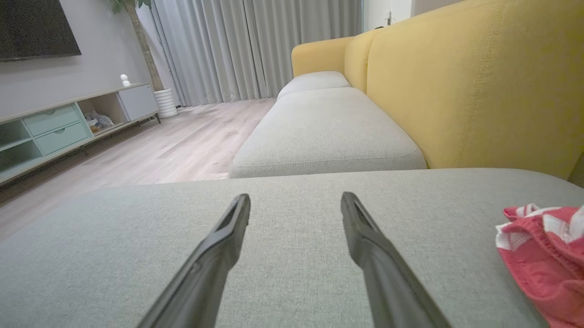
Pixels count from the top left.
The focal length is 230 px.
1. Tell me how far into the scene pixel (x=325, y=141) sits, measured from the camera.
Pixel (x=325, y=141) sits about 65.7 cm away.
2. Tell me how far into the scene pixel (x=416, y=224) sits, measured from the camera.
Pixel (x=416, y=224) sits about 29.3 cm away.
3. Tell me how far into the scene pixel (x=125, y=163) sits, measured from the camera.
Pixel (x=125, y=163) sits about 176.9 cm away.
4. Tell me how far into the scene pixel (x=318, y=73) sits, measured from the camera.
Pixel (x=318, y=73) sits about 240.4 cm away.
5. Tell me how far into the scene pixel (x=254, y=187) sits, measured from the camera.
Pixel (x=254, y=187) sits about 43.8 cm away.
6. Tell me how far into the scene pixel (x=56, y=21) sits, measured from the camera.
Pixel (x=56, y=21) sits about 187.7 cm away.
